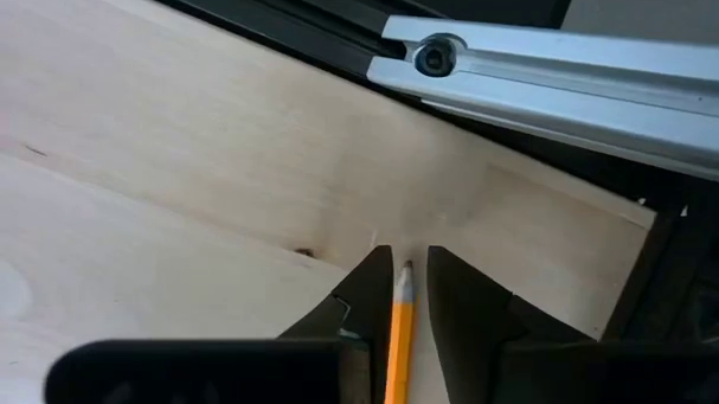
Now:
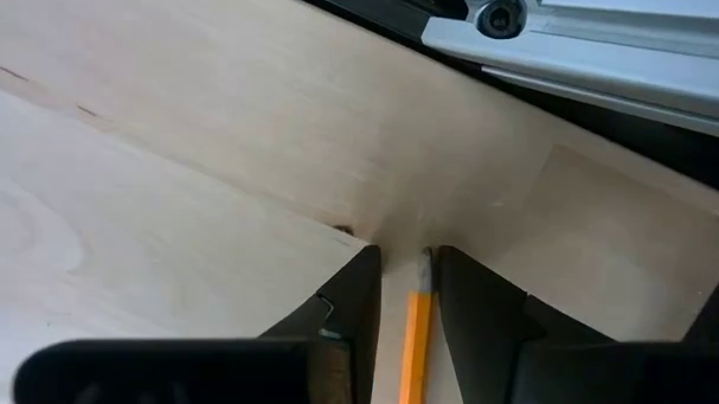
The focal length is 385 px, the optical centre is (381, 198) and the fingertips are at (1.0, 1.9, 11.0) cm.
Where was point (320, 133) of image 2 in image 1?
[278, 164]
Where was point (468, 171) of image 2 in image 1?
[414, 191]
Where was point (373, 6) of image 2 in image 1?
[316, 45]
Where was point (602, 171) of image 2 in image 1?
[529, 185]
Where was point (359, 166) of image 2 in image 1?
[317, 193]
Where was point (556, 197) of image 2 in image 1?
[492, 210]
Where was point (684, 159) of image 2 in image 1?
[595, 173]
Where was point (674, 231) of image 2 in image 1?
[593, 233]
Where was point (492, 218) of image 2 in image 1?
[439, 233]
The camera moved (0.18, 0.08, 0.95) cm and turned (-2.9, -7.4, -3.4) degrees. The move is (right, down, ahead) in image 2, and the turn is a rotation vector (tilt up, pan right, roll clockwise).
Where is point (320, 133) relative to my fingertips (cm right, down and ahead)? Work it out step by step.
Same point in image 1: (278, 164)
Lens distortion: small
Corrected for the turn = (278, 164) rotated by (2.9, 7.4, 3.4) degrees = (332, 141)
Parallax in x = 332 - 320 = 12 px
Pixels from centre = 332 - 381 = -49 px
Depth = (focal length * move right - pixels from centre * move ahead) / parallax = (385 * 0.18 - (-49) * 0.95) / 12 = (69.3 - (-46.55)) / 12 = 115.85 / 12 = 9.7 cm
Right of the camera = (x - centre x) * depth / focal length = (320 - 381) * 9.7 / 385 = -1.5 cm
Down from the camera = (y - centre y) * depth / focal length = (133 - 198) * 9.7 / 385 = -1.6 cm
From the fingertips = (right, down, depth) - fingertips = (-1.5, -1.6, 9.7) - (1.0, 1.9, 11.0) = (-2.5, -3.5, -1.3) cm
Is that point where the fingertips would close? no
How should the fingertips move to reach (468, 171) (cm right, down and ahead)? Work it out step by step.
Same point in image 1: (414, 191)
Lens distortion: small
Corrected for the turn = (414, 191) rotated by (2.9, 7.4, 3.4) degrees = (466, 175)
Parallax in y = 175 - 171 = 4 px, too small to triangulate
Depth by eye: about 10.5 cm
Right of the camera = (x - centre x) * depth / focal length = (468 - 381) * 10.5 / 385 = 2.4 cm
Down from the camera = (y - centre y) * depth / focal length = (171 - 198) * 10.5 / 385 = -0.7 cm
From the fingertips = (right, down, depth) - fingertips = (2.4, -0.7, 10.5) - (1.0, 1.9, 11.0) = (1.4, -2.6, -0.5) cm
Is that point where the fingertips would close? no
